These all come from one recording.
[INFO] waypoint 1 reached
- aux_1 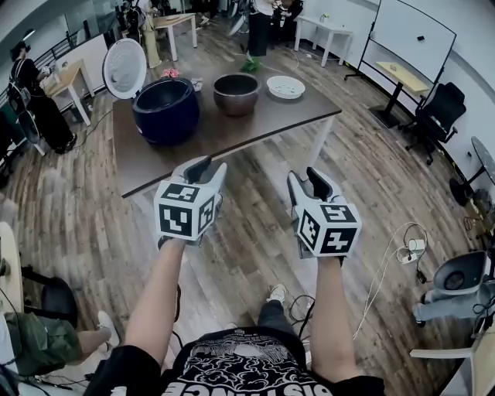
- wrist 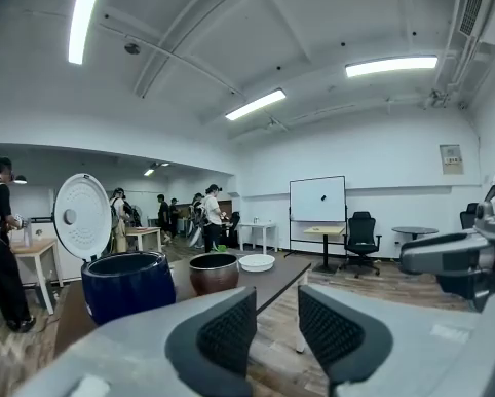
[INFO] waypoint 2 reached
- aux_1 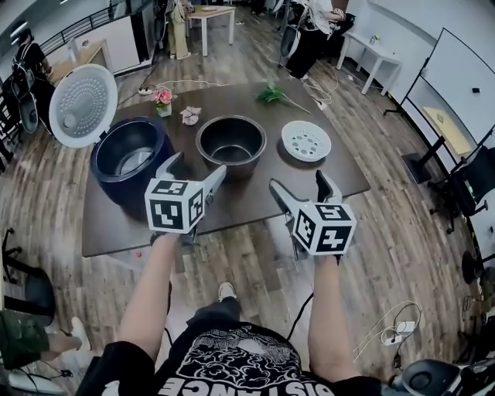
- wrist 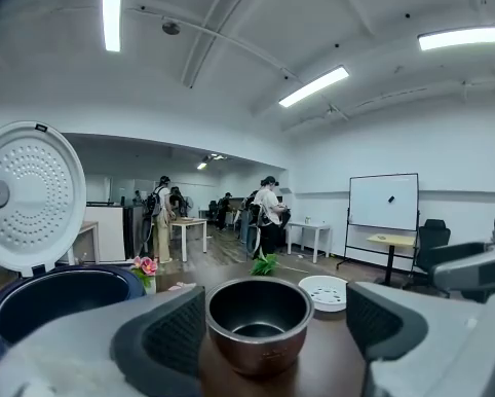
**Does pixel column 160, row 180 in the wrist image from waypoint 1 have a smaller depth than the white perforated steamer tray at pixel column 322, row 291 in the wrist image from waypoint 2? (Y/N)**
N

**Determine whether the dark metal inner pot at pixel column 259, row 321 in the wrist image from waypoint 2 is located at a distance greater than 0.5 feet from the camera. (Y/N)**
Y

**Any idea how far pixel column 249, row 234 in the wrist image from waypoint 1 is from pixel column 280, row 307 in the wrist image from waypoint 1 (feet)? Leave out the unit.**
9.4

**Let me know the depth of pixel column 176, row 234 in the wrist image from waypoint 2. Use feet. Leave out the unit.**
15.8

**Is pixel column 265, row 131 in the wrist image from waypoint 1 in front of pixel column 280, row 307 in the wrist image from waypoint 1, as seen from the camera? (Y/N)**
N

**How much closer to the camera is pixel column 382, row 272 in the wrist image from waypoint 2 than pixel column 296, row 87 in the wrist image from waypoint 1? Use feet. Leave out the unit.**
1.8

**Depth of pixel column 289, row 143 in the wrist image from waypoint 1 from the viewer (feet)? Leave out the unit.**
11.4

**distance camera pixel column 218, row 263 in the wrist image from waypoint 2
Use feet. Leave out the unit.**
8.8

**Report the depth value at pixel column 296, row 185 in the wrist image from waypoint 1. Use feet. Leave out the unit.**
10.4

